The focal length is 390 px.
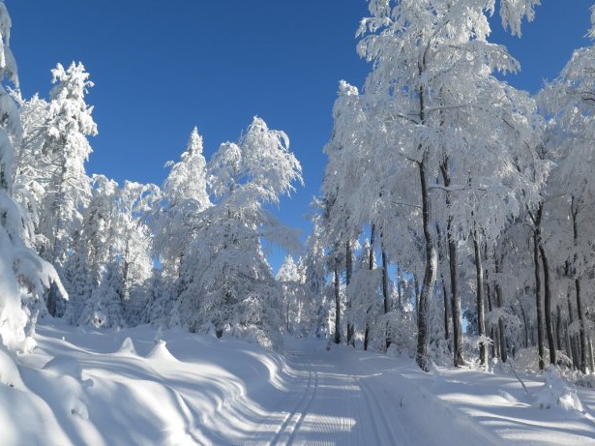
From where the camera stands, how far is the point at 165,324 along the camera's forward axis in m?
22.9

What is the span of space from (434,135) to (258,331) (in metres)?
10.3

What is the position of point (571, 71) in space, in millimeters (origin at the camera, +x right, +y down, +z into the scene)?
(7955, -4413, 11182)

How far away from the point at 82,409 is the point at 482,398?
270 inches

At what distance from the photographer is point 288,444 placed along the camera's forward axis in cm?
592

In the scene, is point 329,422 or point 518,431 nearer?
point 518,431

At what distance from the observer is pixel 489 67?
12150 mm

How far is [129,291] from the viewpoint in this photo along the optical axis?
43.4 meters

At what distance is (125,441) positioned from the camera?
4.79m

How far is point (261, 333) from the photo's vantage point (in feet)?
53.6

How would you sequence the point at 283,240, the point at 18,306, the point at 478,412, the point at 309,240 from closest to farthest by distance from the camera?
the point at 18,306, the point at 478,412, the point at 283,240, the point at 309,240

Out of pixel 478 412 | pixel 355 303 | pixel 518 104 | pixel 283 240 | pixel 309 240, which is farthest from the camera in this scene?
pixel 309 240

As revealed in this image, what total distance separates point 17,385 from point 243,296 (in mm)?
12526

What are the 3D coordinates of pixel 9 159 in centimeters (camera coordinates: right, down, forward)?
(-379, -84, 527)

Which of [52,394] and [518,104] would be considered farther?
[518,104]

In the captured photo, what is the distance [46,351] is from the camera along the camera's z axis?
9258mm

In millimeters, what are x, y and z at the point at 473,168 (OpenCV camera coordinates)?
(5630, -1733, 12388)

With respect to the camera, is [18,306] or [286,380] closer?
[18,306]

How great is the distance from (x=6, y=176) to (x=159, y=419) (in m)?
3.93

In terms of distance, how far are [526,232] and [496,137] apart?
33.7 feet

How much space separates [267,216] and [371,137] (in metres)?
7.63

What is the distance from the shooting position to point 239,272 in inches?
674

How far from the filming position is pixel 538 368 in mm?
17548
